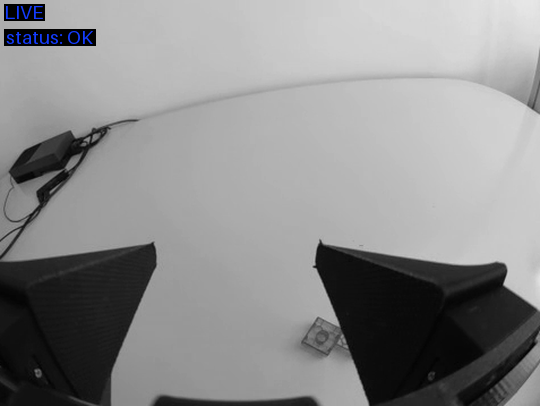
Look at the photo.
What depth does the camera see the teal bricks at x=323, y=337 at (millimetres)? 230 mm.
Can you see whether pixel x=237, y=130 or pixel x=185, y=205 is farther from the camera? Pixel x=237, y=130.
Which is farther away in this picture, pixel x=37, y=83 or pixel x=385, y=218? Pixel x=37, y=83.
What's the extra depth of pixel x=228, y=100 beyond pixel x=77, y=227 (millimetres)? 248 mm.
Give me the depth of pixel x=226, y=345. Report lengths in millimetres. 249 mm.
